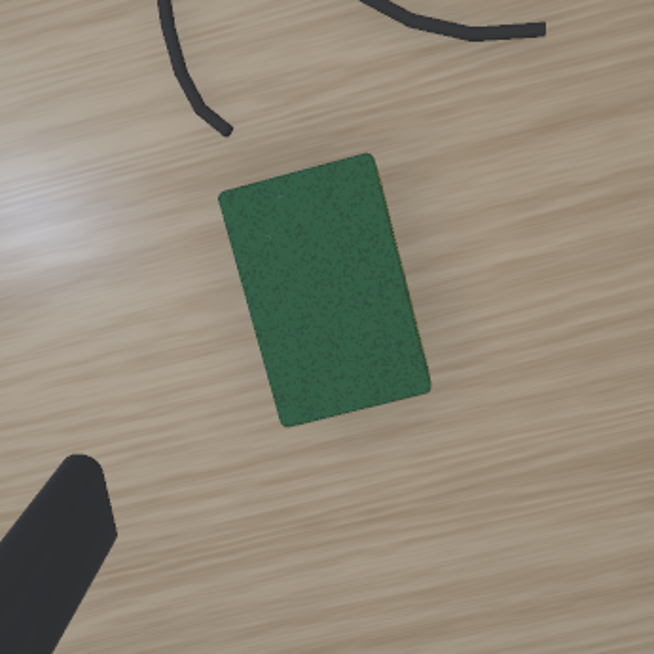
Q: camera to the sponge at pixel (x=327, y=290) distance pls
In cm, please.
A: about 26.7 centimetres
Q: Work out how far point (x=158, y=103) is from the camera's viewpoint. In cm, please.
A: about 30.8 centimetres
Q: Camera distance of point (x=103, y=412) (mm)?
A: about 324 millimetres
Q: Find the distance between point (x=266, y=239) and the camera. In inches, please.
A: about 10.6 inches
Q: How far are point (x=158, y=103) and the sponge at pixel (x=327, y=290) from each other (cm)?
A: about 12.2 centimetres
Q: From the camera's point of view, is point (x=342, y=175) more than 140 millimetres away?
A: yes
